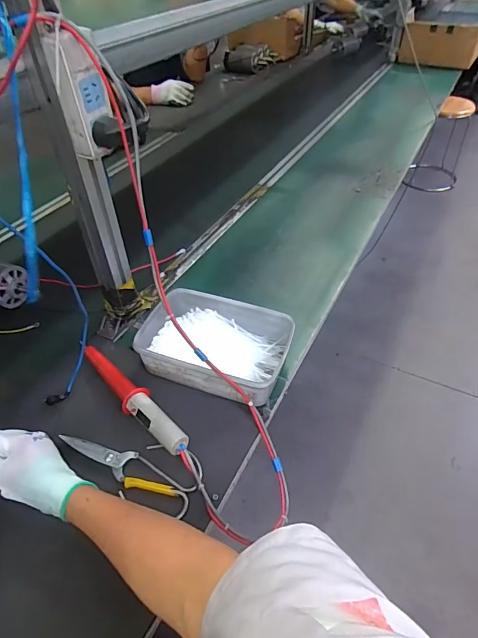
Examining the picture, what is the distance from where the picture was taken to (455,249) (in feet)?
7.047

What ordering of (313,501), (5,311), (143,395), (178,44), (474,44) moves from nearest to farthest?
1. (143,395)
2. (178,44)
3. (5,311)
4. (313,501)
5. (474,44)

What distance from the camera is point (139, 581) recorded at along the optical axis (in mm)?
402

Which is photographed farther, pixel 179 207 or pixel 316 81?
pixel 316 81

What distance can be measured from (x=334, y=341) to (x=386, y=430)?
37.2 centimetres

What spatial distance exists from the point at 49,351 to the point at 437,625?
3.630ft

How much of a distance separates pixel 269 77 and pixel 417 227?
3.599 ft

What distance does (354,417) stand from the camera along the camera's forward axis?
1404 millimetres

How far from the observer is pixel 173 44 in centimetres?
63.3

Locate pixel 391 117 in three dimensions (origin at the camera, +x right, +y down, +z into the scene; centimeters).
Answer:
(54.5, -72.0, 145.4)

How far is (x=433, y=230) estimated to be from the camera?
2232 mm

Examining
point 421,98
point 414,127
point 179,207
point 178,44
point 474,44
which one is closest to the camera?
point 178,44

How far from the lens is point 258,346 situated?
0.662m

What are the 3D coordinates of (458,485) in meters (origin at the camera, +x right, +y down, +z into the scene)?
(0.671, 0.508, 1.245)

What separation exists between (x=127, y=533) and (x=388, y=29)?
2791 millimetres

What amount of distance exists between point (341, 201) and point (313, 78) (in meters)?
1.214

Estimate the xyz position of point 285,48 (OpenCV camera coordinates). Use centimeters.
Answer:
(22.7, -133.1, 200.8)

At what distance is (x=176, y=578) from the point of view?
385 millimetres

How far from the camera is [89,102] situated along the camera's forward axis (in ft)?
1.538

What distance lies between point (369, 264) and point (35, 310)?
1.536 meters

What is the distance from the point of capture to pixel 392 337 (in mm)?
1628

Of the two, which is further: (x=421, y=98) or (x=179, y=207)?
(x=421, y=98)

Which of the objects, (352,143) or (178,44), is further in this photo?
(352,143)
